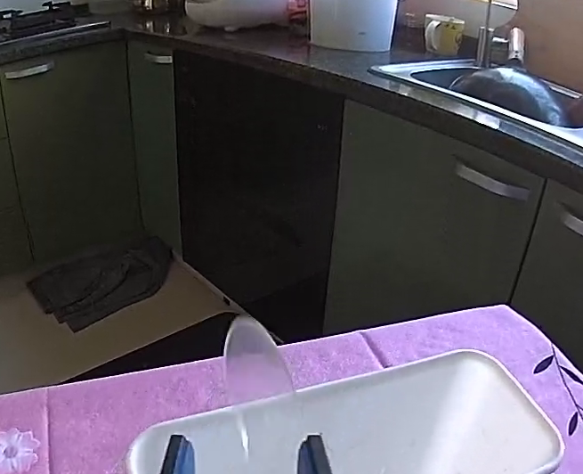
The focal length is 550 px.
### By what amount is the spot at pixel x=71, y=150 deeper than the spot at pixel x=414, y=183 (m)? Format: JSON
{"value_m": 0.67}

### By what amount is the spot at pixel x=68, y=27 deeper than the spot at pixel x=299, y=320 (m)? Format: JSON
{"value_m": 0.22}

### By what amount is the spot at pixel x=125, y=294 deeper than the spot at pixel x=570, y=429 (m)? Format: JSON
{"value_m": 1.29}

### What is the depth value of the spot at pixel x=176, y=192 (m)? Format: JSON
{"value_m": 1.61}

### Please compute the straight-line distance between the spot at pixel x=125, y=294 and the spot at pixel x=176, y=192. Report lengths in m. Format: JSON
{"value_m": 0.36}

### What is the Euclidean distance between the spot at pixel x=71, y=150 and the spot at pixel x=570, y=429 (m)? Format: JSON
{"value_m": 1.55}

### need distance the spot at pixel x=299, y=320 to the spot at pixel x=414, y=183
Report lengths in m. Format: JSON
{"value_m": 0.53}

